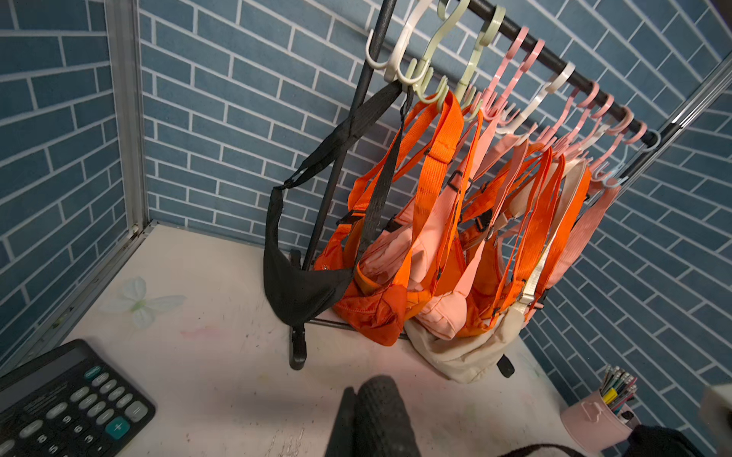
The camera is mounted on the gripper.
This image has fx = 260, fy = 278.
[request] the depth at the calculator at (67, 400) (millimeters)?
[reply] 306 mm
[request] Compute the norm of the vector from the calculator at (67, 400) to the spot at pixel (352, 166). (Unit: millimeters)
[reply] 594 mm
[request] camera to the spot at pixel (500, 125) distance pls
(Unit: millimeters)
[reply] 477 mm
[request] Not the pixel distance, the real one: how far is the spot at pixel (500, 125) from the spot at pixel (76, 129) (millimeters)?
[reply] 717 mm
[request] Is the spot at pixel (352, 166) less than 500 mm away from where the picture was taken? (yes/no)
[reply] no
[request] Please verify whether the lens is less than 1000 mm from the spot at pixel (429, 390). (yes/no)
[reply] yes
